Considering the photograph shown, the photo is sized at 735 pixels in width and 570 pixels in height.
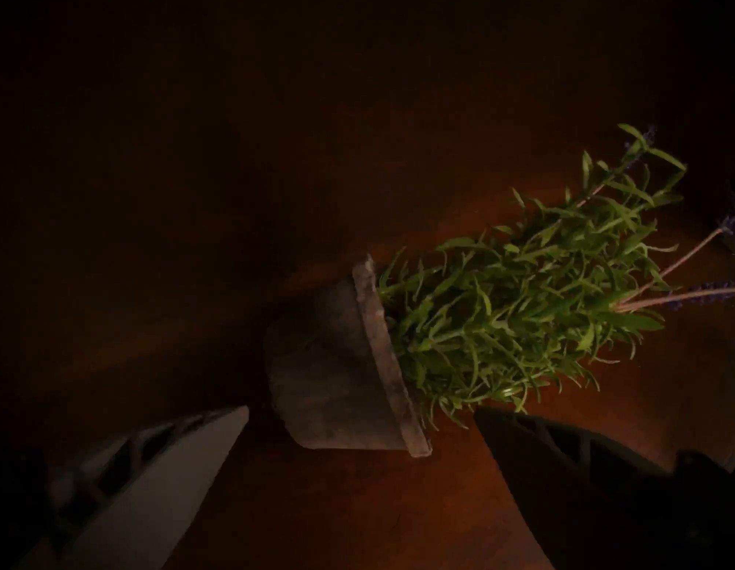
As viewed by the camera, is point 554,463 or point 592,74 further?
point 592,74

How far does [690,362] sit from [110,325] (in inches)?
16.68

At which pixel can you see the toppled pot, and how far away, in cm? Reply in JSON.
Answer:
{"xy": [333, 372], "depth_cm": 14.0}

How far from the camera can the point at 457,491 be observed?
18.0 cm

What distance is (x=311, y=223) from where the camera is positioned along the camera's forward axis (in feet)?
0.77

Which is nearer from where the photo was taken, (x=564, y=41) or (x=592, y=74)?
(x=564, y=41)

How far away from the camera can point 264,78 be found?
6.11 inches

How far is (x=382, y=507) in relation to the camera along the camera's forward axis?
0.17m

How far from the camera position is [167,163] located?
0.16 meters

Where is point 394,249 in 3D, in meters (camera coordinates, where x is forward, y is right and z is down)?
(0.287, 0.022, -0.028)

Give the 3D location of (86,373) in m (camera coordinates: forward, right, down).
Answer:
(0.198, -0.177, 0.054)

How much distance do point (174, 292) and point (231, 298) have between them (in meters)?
0.04

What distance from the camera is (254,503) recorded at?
0.17 m

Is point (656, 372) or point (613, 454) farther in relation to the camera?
point (656, 372)

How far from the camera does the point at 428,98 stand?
21.0 centimetres

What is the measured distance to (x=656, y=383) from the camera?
0.23m

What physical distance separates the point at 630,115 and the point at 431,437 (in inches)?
15.34

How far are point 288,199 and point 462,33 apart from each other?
0.441ft
